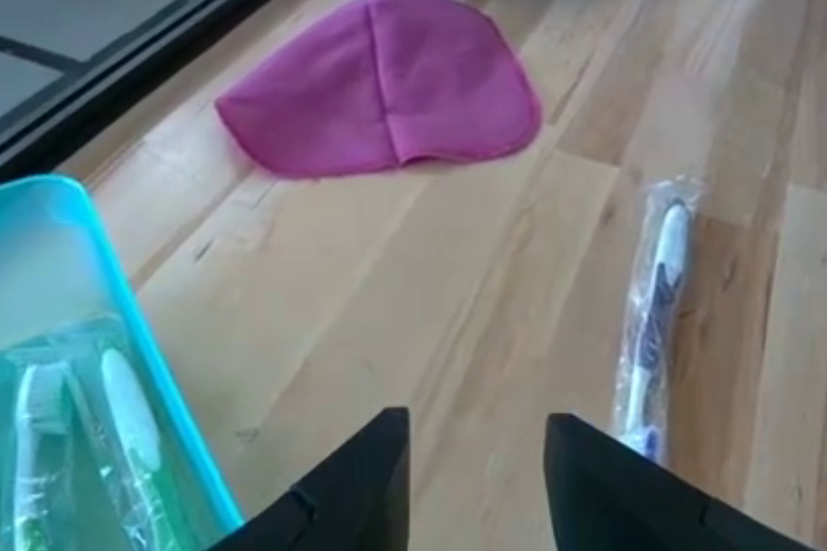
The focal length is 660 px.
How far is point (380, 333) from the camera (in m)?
0.29
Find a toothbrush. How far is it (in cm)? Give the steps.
Pixel: (43, 414)
Opposite edges: (17, 465), (67, 467)
Size in pixels = √((67 − 17)² + (467 − 465)²) = 50 px
Physical size ≈ 1.7 cm
Depth = focal length × physical size / size in pixels = 660 × 1.7 / 50 = 22.4 cm
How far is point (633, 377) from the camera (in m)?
0.27
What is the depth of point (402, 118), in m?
0.38
